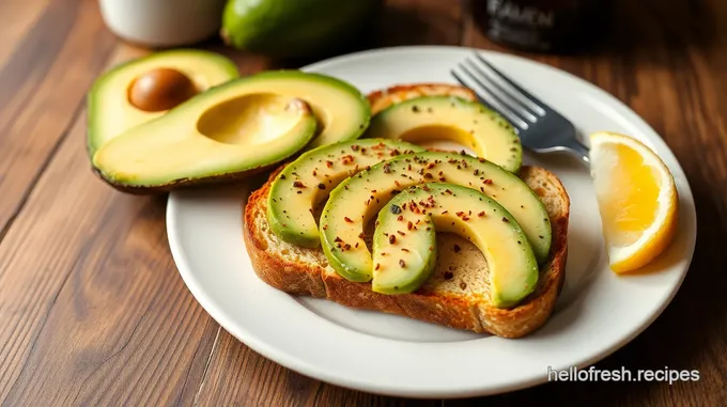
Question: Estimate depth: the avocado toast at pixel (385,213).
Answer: 0.477 m.

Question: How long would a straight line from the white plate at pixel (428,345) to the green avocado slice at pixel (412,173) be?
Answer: 0.078 m.

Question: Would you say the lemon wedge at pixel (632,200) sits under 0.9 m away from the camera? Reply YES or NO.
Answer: YES.

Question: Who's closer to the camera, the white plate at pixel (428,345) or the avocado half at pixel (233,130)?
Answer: The white plate.

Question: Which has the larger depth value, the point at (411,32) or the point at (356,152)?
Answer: The point at (411,32).

